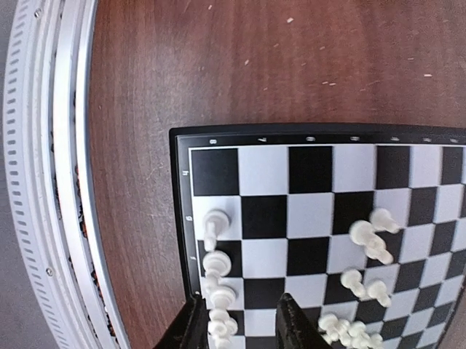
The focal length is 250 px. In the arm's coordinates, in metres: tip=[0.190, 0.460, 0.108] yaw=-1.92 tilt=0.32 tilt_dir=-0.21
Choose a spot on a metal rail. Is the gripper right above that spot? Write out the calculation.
Metal rail: pixel (51, 182)
Going straight down, the gripper lands at: (245, 240)
Gap right in the picture ≈ -0.185 m
Gap up in the picture ≈ 0.039 m
Picture right, in the arm's axes = (cos(yaw), sin(yaw)) = (cos(-1.92), sin(-1.92)) = (-0.342, -0.940)
Picture up, in the arm's axes = (-sin(yaw), cos(yaw)) = (0.940, -0.342)
Move = gap right × picture right + gap up × picture up = -0.185 × (-0.342, -0.940) + 0.039 × (0.940, -0.342) = (0.100, 0.161) m
Target = tip + move = (0.190, 0.460) + (0.100, 0.161) = (0.290, 0.621) m
Length of the move = √(0.100² + 0.161²) = 0.190 m
Lined up (within 0.02 m)? 0.190 ≥ 0.02, so no
